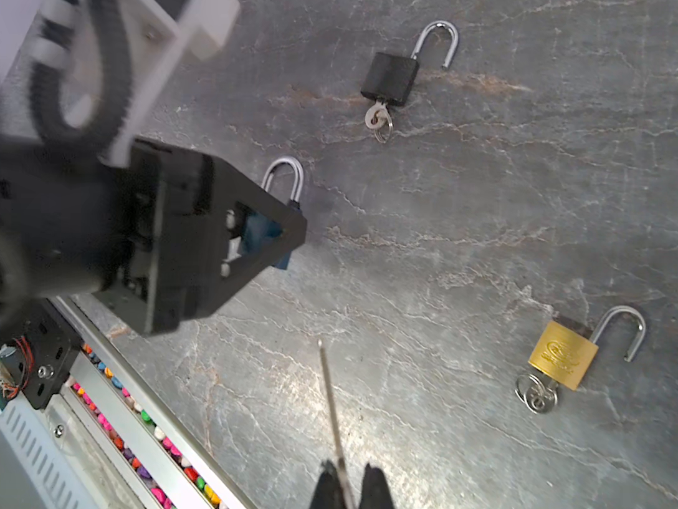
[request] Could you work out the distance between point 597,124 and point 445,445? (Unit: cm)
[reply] ~18.7 cm
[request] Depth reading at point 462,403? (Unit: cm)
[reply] ~23.3 cm
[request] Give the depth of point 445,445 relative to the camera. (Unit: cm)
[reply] ~23.3 cm
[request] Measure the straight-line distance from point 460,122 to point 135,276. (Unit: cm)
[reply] ~20.4 cm
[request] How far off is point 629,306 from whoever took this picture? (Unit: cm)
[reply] ~20.3 cm
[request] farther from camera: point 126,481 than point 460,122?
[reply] Yes
